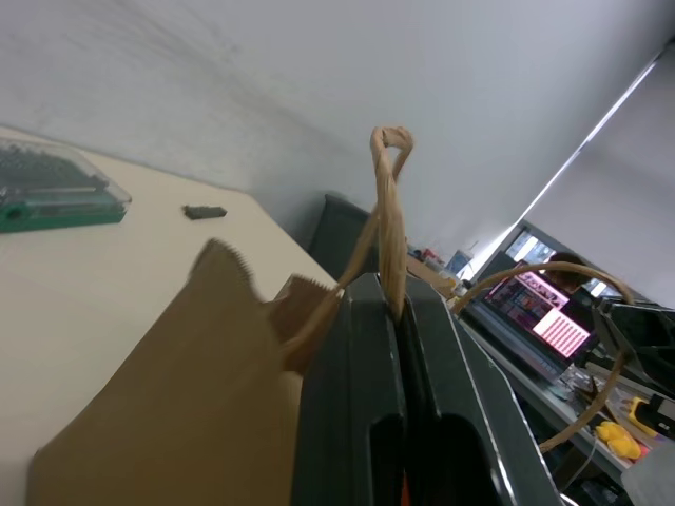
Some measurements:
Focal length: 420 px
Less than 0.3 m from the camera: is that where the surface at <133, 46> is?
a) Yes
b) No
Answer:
b
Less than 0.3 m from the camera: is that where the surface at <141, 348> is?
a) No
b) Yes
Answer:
b
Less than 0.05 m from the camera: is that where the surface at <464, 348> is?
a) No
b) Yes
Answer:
a
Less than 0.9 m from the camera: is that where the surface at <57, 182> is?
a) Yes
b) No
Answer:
a
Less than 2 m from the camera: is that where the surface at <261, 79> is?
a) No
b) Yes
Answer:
b
